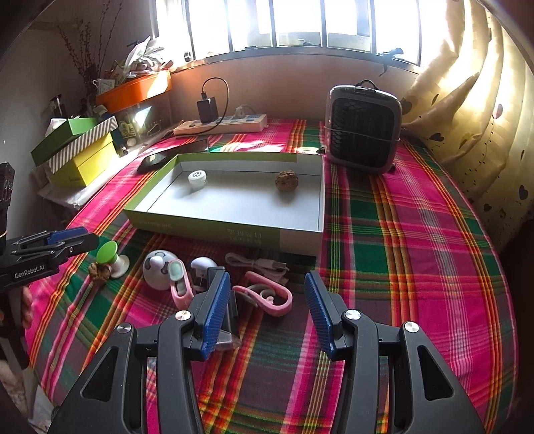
1. Looking at a see-through print of this image from behind, is the walnut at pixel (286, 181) to the left or right of the white cap at pixel (197, 178)?
Left
2. Does reaching the power strip with the camera take a longer move than reaching the white cap at pixel (197, 178)?
Yes
3. If the walnut and the white cap at pixel (197, 178) got mixed up and traded places, where would the white cap at pixel (197, 178) sit relative to the walnut afterward, right or left?
Right
